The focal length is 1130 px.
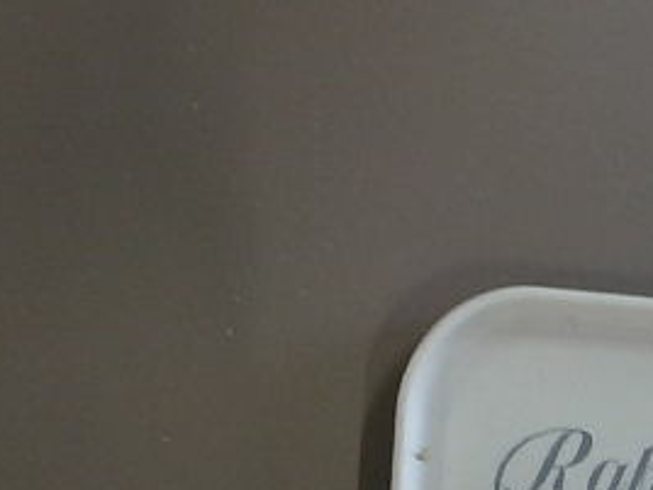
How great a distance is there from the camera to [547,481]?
29.9cm

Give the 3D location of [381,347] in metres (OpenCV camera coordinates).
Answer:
(0.015, 0.027, 0.300)

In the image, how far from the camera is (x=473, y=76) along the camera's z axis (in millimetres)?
311

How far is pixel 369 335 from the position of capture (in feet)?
0.984

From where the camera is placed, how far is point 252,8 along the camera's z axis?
30.6cm

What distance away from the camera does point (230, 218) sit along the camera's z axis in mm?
299

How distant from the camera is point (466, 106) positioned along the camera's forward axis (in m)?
0.310

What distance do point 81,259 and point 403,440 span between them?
94 mm

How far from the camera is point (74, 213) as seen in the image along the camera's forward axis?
295 mm

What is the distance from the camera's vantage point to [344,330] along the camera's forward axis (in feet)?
0.982

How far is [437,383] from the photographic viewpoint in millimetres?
296

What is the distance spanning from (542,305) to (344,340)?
0.053 m

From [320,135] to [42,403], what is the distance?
0.325 ft

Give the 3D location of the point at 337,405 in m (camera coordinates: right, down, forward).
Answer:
(0.003, 0.042, 0.297)

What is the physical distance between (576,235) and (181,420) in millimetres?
117

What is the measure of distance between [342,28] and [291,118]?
0.029m

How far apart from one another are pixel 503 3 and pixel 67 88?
0.395ft

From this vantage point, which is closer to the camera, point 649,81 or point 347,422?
point 347,422

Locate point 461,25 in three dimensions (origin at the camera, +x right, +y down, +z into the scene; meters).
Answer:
(0.037, -0.061, 0.312)
